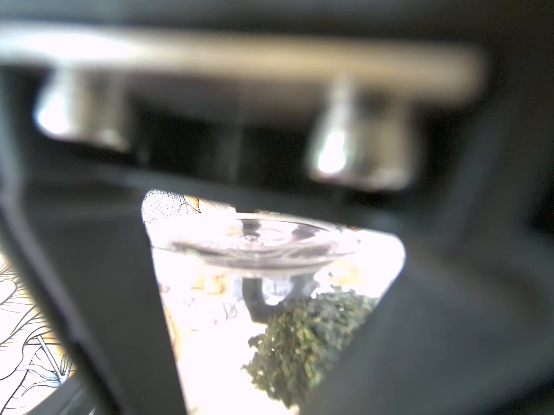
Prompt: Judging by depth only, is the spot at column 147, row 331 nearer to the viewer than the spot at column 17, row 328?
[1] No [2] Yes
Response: 2

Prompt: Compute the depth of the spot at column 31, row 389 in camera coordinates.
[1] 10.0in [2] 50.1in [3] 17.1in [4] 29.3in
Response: 1

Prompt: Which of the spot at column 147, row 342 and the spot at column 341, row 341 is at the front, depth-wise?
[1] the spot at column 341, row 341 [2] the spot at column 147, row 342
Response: 2

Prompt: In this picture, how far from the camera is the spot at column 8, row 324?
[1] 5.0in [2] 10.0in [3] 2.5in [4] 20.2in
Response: 2

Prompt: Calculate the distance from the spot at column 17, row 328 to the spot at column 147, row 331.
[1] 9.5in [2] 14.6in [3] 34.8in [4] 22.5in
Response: 2

